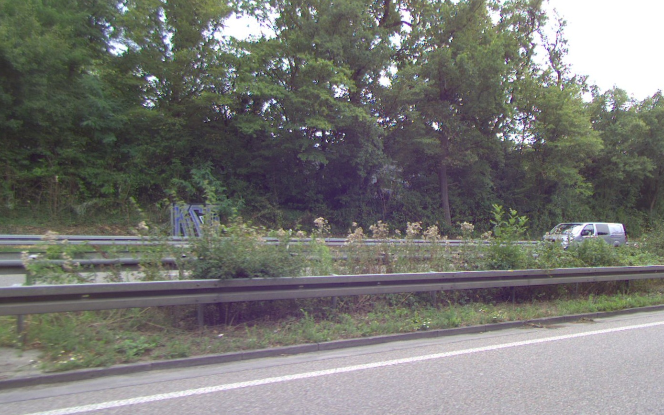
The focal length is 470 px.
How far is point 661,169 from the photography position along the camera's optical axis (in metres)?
44.0

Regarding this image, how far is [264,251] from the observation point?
6750 mm

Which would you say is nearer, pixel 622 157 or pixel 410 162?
pixel 410 162

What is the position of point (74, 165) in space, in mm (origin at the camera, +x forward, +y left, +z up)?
(21230, 11065, 1700)

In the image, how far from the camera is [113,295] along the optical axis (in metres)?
5.62

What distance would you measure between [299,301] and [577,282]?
7122 mm

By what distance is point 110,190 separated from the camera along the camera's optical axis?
23.3 m

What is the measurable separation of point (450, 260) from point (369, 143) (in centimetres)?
1507

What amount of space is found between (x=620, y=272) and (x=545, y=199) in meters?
26.0

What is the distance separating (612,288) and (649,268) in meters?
1.36

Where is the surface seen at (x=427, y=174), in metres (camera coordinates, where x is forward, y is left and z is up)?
(31.80, -6.52, 2.13)

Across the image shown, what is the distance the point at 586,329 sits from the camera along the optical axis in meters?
6.77

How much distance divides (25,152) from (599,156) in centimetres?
4115

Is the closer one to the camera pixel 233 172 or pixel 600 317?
pixel 600 317

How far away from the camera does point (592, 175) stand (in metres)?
46.7

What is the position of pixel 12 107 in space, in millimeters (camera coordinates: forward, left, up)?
(20337, 13003, 3890)

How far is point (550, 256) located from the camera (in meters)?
9.03

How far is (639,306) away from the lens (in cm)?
948

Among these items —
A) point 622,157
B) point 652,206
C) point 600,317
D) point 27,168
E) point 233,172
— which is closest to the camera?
point 600,317

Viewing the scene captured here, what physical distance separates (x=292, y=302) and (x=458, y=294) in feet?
10.4

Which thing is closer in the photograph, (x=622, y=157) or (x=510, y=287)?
(x=510, y=287)

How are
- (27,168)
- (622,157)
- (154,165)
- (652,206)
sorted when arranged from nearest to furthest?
(27,168), (154,165), (622,157), (652,206)

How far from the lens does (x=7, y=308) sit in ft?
18.7
